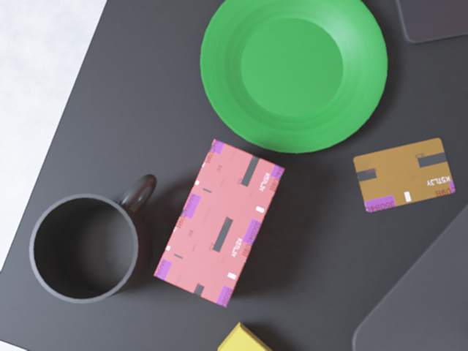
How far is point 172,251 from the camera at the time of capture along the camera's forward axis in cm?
44.0

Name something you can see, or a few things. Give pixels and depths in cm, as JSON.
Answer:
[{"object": "plate", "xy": [294, 70], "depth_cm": 53.5}, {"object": "card", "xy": [404, 175], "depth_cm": 52.3}]

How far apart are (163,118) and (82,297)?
185 mm

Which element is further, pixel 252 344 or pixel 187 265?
pixel 252 344

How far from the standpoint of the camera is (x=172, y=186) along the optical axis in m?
0.524

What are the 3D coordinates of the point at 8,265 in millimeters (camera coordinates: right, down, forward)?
(-210, 83, 515)

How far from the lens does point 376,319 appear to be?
49.7 cm

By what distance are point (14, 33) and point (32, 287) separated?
84.5 centimetres

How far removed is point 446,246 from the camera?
505mm

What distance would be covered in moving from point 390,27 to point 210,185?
251 millimetres

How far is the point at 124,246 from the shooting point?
51.2 cm

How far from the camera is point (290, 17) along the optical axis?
54.2cm

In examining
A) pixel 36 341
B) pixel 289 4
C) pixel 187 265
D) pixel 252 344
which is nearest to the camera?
pixel 187 265

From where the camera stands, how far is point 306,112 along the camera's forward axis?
529 mm

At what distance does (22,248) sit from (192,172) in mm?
174

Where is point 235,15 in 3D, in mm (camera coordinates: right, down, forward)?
(1, -153, 531)

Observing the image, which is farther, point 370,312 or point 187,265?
point 370,312

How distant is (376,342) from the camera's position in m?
0.494
